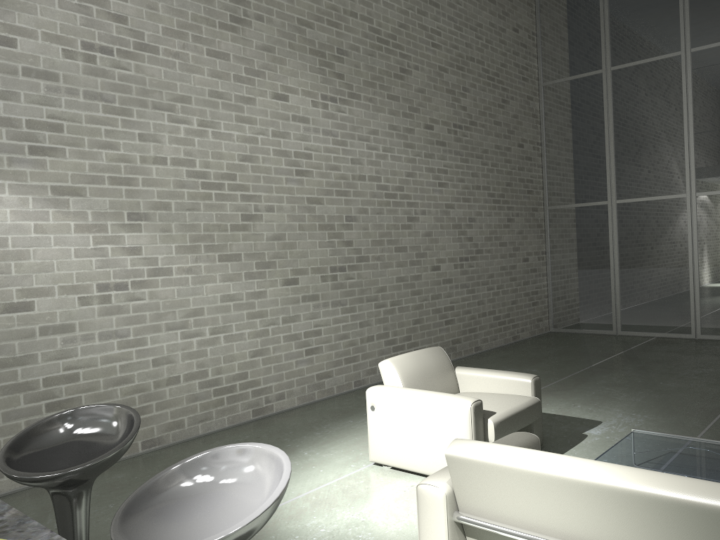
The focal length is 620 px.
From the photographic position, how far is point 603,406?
5.43m

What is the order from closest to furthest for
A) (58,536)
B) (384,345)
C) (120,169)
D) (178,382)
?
(58,536)
(120,169)
(178,382)
(384,345)

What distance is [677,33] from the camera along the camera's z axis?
8.67 metres

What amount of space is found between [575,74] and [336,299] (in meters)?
5.86

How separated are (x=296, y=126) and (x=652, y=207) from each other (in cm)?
570

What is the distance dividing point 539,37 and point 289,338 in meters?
6.94

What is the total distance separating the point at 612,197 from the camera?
30.8 feet

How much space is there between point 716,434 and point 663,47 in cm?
633

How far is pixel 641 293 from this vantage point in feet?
30.1

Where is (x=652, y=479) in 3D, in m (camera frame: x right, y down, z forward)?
(0.90, 0.64, 1.92)

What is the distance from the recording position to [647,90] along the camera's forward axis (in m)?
8.96

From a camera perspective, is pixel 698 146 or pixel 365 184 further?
pixel 698 146

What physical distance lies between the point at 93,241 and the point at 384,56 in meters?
4.05

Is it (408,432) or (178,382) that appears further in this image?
(178,382)

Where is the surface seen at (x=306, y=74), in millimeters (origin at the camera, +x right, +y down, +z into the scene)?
(-524, -1934, 6159)

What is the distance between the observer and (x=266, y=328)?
5.71 metres

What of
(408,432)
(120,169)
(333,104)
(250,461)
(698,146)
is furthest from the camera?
(698,146)

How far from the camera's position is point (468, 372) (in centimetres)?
460

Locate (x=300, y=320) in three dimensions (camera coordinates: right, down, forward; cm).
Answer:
(-57, 49, 603)

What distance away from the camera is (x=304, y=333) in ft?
19.9

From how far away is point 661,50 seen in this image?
882 cm

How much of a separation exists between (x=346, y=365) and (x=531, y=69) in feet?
20.0
